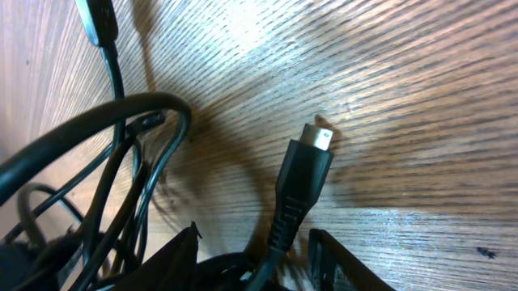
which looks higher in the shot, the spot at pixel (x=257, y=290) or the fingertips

the fingertips

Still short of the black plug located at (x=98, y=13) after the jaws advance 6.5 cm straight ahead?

no

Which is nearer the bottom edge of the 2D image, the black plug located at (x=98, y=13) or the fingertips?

the fingertips

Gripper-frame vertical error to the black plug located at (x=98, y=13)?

up: 7.6 cm

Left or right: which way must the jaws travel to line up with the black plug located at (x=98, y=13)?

left

